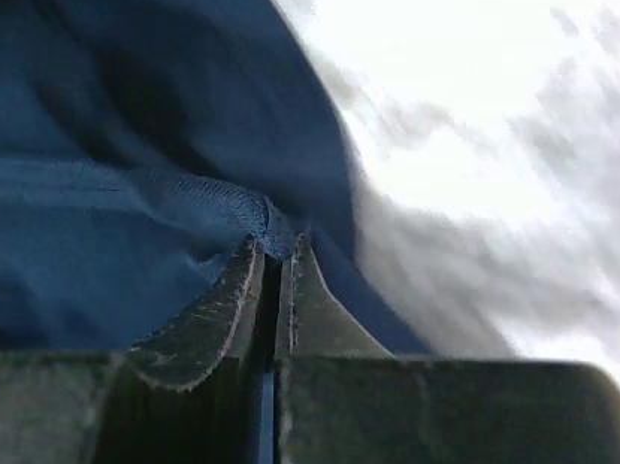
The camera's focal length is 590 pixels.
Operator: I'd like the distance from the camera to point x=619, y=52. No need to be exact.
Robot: About 169 mm
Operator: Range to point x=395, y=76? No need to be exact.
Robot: About 188 mm
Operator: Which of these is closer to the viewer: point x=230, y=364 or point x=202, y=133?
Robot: Point x=230, y=364
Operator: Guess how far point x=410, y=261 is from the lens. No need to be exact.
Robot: About 205 mm
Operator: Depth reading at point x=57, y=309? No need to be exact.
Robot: About 172 mm
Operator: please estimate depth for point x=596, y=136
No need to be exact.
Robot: About 177 mm
